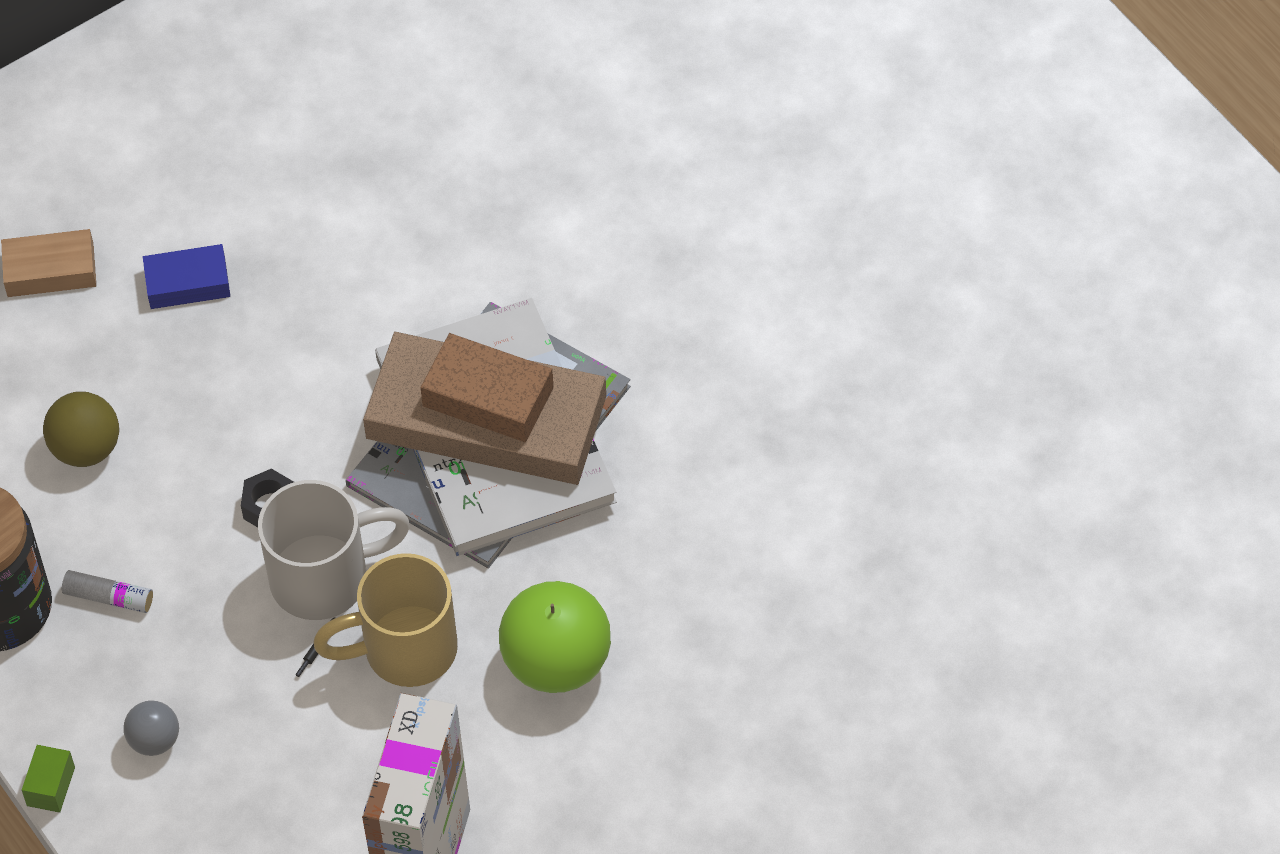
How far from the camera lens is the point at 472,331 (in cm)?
302.5

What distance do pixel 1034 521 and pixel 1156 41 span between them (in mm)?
1107

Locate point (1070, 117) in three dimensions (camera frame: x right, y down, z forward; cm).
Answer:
(34.1, -24.5, 315.0)

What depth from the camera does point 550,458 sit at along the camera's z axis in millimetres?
2931

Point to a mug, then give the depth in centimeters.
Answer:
[400, 622], 292.0 centimeters

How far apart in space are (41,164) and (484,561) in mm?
512

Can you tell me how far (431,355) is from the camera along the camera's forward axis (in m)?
2.979

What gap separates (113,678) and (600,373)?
1.428 feet

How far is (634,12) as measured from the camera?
126.49 inches

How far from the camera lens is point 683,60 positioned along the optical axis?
10.455 ft

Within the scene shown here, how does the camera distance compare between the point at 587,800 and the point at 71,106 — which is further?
the point at 71,106

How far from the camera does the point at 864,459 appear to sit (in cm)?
299.0

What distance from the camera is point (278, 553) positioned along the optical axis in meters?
2.948

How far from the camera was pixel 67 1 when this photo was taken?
3.195 meters

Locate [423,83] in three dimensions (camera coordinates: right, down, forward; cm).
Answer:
(-17.3, -27.4, 318.0)

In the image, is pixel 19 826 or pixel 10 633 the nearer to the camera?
pixel 10 633

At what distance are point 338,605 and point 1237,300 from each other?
2.397 ft

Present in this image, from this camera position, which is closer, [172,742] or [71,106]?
[172,742]
